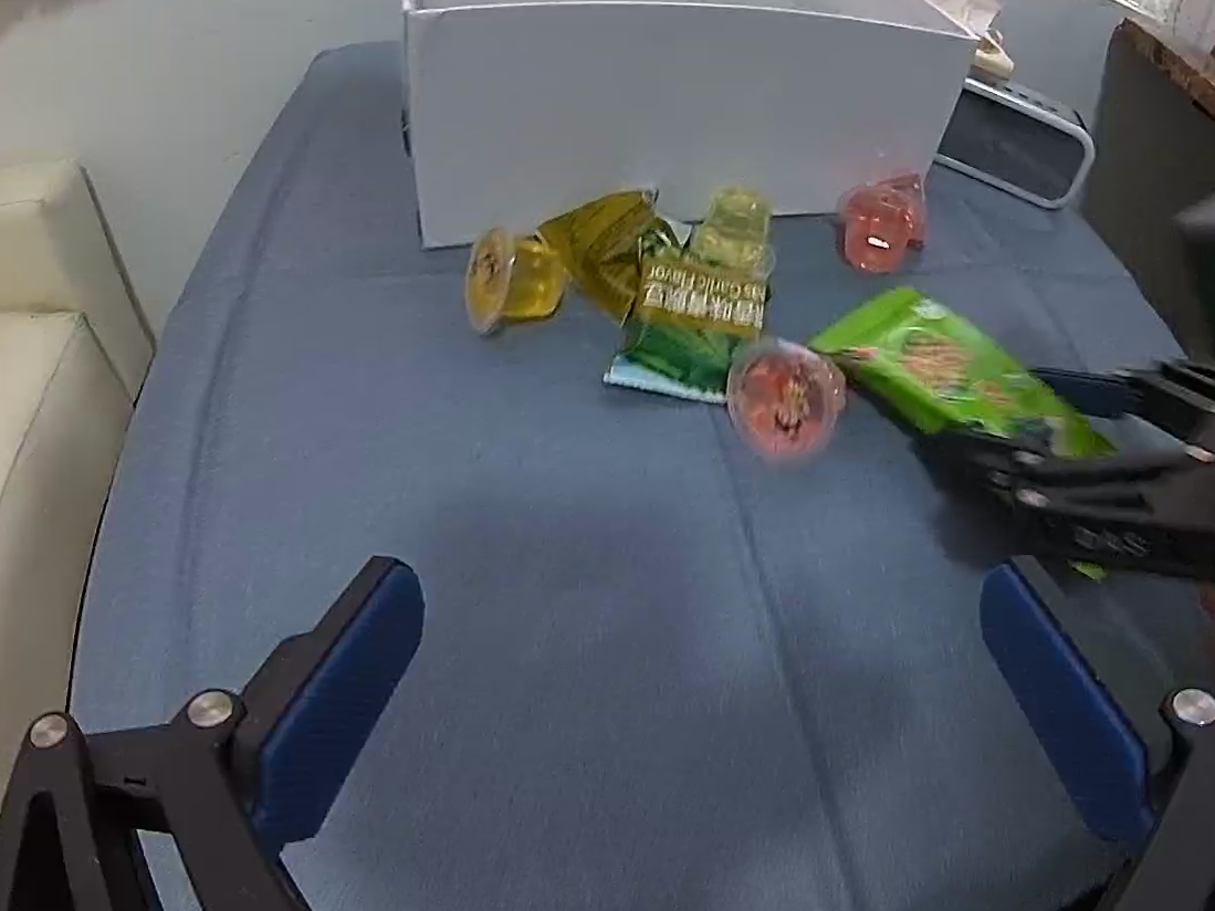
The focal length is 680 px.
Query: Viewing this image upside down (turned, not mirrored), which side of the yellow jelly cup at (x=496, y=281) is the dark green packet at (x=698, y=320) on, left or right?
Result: left
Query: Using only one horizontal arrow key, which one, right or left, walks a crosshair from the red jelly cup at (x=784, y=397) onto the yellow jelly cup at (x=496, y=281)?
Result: left
